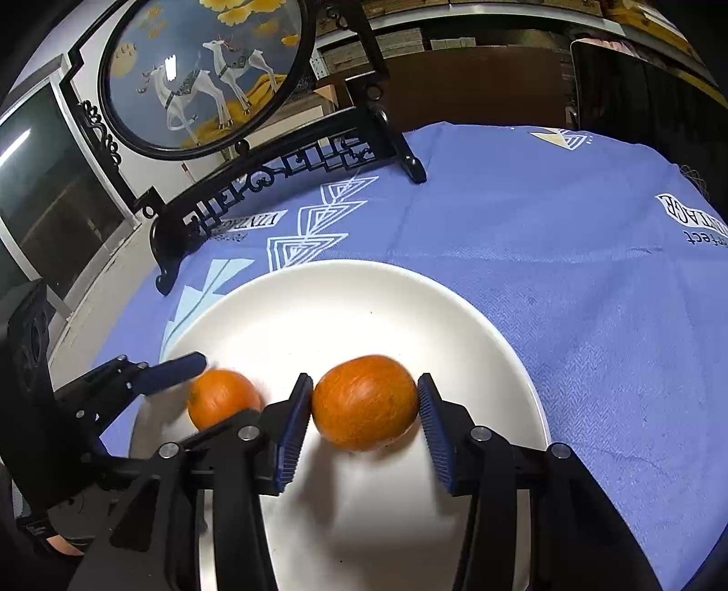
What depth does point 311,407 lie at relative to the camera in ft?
0.36

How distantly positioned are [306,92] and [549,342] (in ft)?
3.88

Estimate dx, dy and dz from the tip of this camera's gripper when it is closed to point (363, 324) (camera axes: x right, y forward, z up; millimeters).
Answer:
(-3, 37, 28)

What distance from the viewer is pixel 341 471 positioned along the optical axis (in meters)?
0.12

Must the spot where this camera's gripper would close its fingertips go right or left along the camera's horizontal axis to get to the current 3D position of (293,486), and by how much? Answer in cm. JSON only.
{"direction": "left", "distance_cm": 4.0}

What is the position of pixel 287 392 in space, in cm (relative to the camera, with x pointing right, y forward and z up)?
(-4.8, 16.3, -5.1)

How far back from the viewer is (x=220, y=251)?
335mm

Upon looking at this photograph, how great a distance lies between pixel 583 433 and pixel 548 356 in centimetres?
4.9

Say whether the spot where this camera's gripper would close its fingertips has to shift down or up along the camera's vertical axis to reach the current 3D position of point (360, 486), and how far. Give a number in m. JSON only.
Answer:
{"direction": "down", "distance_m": 0.050}

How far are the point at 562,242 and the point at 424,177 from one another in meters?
0.17

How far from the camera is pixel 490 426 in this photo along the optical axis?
10.5 centimetres

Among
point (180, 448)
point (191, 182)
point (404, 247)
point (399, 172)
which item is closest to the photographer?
point (180, 448)

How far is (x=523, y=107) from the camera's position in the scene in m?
0.63

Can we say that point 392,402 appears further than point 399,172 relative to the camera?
No

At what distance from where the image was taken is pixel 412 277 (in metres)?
0.15

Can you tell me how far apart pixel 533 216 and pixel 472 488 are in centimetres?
22.2

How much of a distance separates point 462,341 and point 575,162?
30.1 cm

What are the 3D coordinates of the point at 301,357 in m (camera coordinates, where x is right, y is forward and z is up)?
(-0.041, 0.174, -0.030)

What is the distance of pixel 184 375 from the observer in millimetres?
160

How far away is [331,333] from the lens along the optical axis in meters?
0.17

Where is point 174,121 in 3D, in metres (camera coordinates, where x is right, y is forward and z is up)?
(-0.245, 0.233, 0.241)

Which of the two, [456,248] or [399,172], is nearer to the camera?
[456,248]

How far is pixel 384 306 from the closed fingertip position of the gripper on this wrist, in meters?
0.05

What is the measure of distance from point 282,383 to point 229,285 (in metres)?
0.16

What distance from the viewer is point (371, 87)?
0.26 meters

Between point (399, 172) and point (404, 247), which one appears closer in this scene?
point (404, 247)

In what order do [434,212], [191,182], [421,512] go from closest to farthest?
[421,512], [434,212], [191,182]
